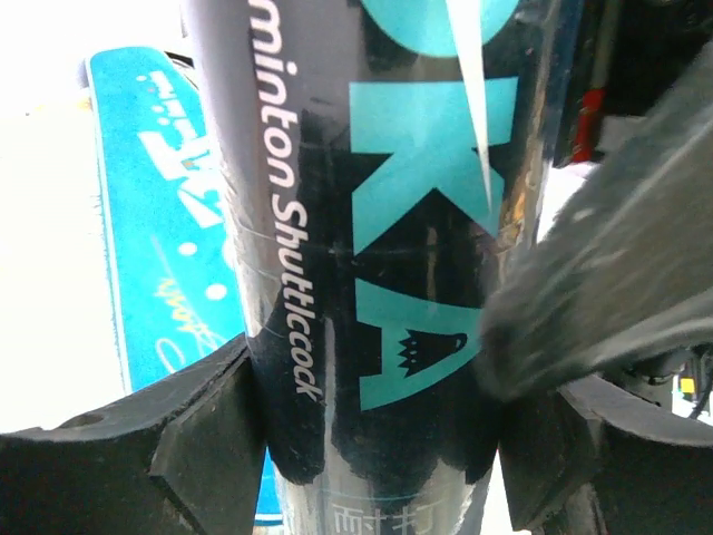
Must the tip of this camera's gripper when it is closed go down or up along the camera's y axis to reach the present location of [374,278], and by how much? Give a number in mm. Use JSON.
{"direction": "up", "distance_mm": 19}

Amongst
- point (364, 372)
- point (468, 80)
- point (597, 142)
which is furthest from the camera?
point (597, 142)

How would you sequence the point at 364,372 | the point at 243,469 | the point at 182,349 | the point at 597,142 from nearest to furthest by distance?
1. the point at 364,372
2. the point at 243,469
3. the point at 597,142
4. the point at 182,349

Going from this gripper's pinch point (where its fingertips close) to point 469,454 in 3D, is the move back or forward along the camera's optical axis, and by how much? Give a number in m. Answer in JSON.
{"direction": "back", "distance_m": 0.046}

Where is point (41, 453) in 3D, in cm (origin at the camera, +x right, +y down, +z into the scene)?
(-3.0, 1.8, 4.8)

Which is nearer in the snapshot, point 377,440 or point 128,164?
point 377,440

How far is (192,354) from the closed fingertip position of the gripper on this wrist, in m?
0.302

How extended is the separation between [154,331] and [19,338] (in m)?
0.112

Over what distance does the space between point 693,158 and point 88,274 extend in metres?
0.512

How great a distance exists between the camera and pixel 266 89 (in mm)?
65

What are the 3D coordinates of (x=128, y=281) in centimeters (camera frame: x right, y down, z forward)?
(-20.3, 1.3, 44.8)

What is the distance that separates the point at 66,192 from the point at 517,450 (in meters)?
0.571

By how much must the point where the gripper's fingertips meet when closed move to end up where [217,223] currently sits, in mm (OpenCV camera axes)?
(-155, -67, 370)

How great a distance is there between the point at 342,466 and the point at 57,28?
74.0 cm

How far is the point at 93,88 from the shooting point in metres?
0.649

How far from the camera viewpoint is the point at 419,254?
0.238ft

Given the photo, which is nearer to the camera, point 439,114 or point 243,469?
point 439,114

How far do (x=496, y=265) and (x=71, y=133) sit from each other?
0.669 metres

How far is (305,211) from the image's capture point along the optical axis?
0.072 meters

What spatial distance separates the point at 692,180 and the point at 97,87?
743 millimetres

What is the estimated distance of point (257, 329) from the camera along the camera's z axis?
3.63 inches

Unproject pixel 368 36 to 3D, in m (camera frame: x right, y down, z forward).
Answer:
(0.002, -0.028, 0.058)

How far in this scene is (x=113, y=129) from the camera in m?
0.597

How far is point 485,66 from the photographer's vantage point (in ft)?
0.201

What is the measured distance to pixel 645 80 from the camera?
0.120 metres

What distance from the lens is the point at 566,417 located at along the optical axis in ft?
0.266

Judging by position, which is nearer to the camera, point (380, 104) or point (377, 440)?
point (380, 104)
